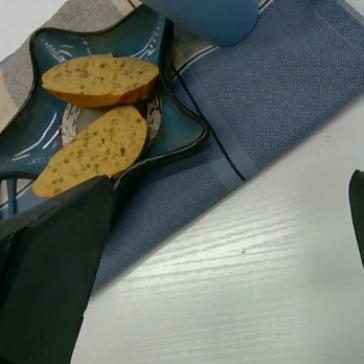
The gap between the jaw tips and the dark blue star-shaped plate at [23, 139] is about 11.5 inches.
